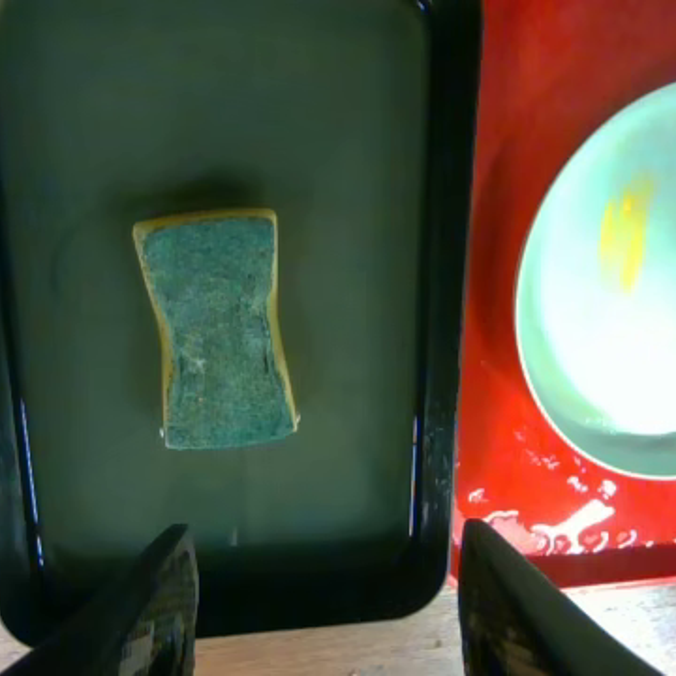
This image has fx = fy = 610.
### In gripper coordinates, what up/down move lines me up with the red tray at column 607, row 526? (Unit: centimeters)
The gripper should go 16.0 cm down.

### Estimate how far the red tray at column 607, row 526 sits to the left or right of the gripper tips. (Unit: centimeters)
I'd say 14.7 cm to the right.

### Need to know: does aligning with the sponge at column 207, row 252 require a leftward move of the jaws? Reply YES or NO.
YES

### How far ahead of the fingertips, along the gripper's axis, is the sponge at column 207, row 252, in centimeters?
About 15.3 cm, forward only.

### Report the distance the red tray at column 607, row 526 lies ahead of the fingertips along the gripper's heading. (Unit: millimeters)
It's 176 mm.

